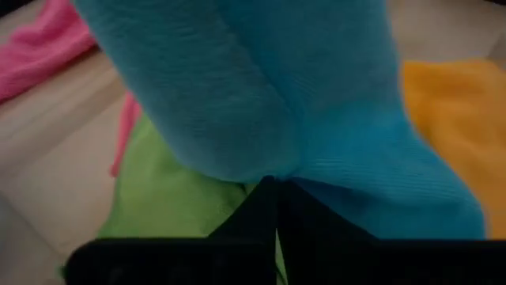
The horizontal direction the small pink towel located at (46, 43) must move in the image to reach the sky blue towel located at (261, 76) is right.
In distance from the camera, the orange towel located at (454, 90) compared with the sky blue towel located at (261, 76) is farther.
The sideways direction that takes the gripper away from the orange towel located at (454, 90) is left.
